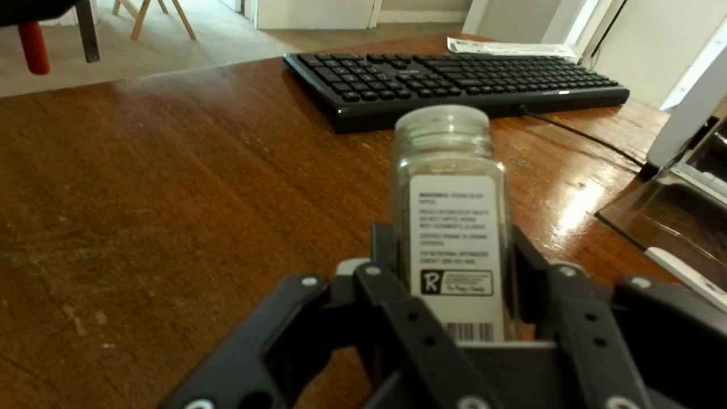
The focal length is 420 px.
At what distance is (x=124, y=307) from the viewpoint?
0.196 meters

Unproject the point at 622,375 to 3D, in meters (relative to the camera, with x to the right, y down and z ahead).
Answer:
(0.046, 0.031, 0.076)

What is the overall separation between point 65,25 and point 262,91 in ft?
7.689

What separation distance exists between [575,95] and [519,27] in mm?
1893

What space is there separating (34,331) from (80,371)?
30 millimetres

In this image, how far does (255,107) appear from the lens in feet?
1.173

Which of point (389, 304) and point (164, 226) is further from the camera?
point (164, 226)

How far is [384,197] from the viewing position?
0.995 ft

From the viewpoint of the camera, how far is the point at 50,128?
0.280 m

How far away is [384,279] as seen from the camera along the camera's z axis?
0.120 meters

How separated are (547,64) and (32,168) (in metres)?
0.595

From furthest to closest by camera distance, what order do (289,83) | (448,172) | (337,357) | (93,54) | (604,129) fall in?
(93,54) > (604,129) > (289,83) > (337,357) > (448,172)

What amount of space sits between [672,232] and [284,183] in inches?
12.75

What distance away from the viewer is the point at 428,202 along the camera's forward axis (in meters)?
0.147

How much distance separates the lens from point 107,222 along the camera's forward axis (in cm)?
23.1

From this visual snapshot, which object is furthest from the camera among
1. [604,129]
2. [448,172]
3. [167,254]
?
[604,129]

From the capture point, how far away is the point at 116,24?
2229 millimetres

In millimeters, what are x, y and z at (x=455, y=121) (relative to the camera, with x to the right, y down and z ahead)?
(34, -33, 162)

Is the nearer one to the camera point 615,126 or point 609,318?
point 609,318

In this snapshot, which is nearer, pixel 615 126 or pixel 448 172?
pixel 448 172

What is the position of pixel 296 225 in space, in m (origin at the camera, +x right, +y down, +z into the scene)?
(-0.044, 0.012, 0.262)

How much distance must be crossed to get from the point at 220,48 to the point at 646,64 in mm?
2659

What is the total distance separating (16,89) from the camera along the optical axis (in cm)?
159.9
